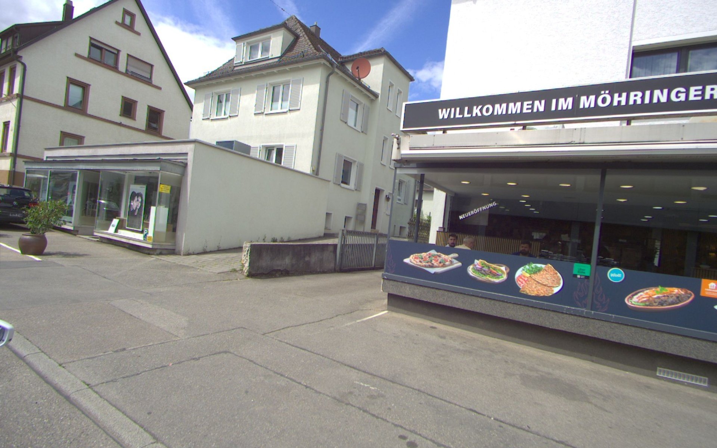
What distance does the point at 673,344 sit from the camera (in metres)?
4.51

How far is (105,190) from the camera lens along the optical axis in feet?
42.8

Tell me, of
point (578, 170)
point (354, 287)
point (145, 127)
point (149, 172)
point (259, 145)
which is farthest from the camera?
point (145, 127)

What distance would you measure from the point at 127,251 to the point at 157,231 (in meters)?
1.35

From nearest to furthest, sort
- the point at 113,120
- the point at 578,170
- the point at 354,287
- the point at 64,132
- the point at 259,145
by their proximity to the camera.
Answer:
1. the point at 578,170
2. the point at 354,287
3. the point at 259,145
4. the point at 64,132
5. the point at 113,120

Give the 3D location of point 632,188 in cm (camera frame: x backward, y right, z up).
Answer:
(-614, 454, 73)

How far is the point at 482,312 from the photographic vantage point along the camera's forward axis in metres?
5.77

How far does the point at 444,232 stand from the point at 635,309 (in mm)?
4265

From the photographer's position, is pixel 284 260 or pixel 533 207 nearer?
pixel 284 260

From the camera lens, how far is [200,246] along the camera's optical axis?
10.5 m

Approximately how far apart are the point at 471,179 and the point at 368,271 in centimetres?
600

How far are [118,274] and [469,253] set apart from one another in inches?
261

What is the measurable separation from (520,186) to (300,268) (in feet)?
19.0

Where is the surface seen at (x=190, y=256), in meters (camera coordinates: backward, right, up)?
(-10.08, -4.63, -0.60)

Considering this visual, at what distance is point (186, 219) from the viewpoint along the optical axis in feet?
33.2

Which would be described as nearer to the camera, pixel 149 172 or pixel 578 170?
pixel 578 170

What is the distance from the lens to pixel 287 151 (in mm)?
16260

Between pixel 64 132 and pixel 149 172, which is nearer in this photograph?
pixel 149 172

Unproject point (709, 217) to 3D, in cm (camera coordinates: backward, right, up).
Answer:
(-972, 921, 42)

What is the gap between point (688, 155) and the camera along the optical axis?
4.26 m

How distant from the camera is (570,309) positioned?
511 centimetres

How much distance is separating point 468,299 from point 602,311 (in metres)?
1.79

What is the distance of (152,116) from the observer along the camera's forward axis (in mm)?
26489
